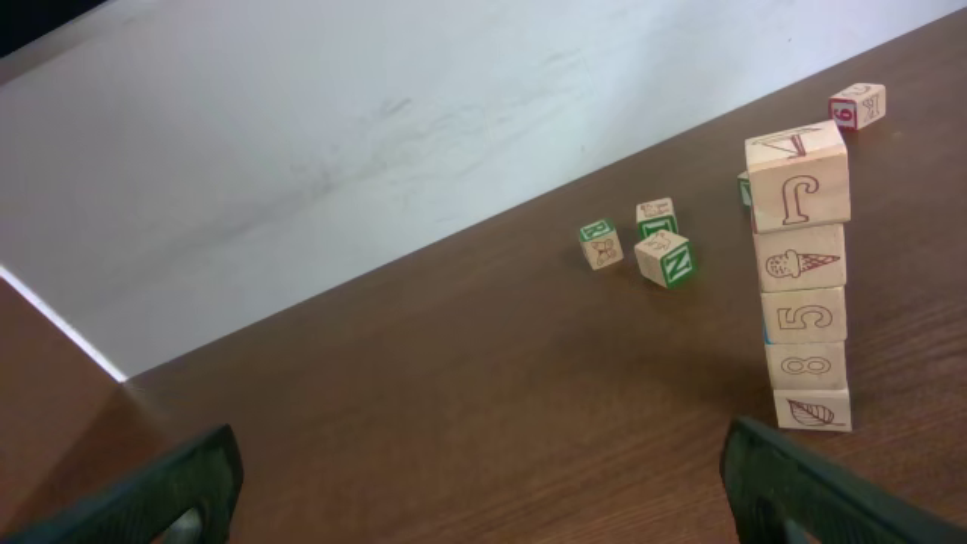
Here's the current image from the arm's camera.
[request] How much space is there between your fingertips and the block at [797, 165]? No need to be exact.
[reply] My estimate: 0.16 m.
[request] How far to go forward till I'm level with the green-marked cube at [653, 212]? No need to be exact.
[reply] About 0.33 m.
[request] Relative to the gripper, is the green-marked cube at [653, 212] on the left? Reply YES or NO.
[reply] NO.
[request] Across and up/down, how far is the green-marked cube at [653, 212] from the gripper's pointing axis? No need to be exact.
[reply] Shift 0.14 m right and 0.07 m down.
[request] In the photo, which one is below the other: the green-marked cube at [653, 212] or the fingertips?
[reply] The fingertips appear below the green-marked cube at [653, 212] in the photo.
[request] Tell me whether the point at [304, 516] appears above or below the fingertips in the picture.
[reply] The point at [304, 516] appears below the fingertips in the picture.
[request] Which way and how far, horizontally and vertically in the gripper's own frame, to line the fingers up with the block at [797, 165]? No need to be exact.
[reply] Go 0.11 m right and 0.03 m up.
